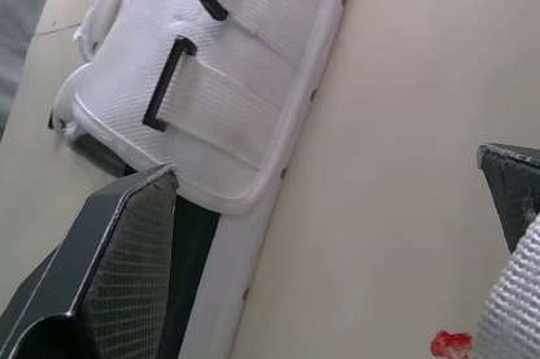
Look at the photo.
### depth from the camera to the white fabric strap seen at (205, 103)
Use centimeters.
I'd estimate 17.5 cm.

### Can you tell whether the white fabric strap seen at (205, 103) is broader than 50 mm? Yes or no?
No.

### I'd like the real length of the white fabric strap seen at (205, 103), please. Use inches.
1.7 in or so.

